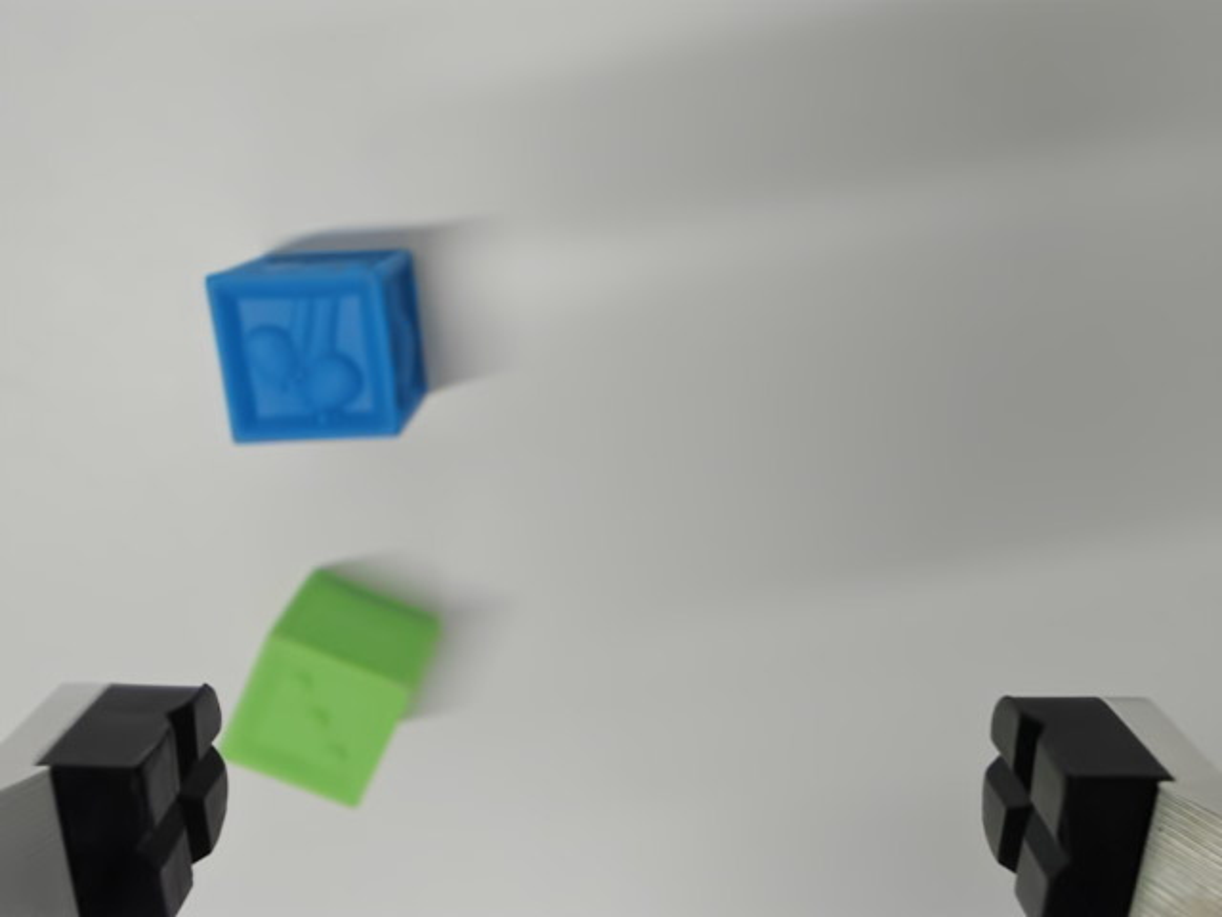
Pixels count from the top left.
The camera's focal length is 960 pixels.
Say the green cube @ (337,677) is blown leftward. Does it drift toward the middle or the edge of the image?

The edge

In a top-to-bottom list of what's in the photo, would the blue cube @ (316,325) be placed after the green cube @ (337,677)?

No

Does the blue cube @ (316,325) lie within pixel columns width / 2 to width?

No

If the photo is revealed on screen with an upward wipe, which of the blue cube @ (316,325) or the green cube @ (337,677) shows up first?

The green cube

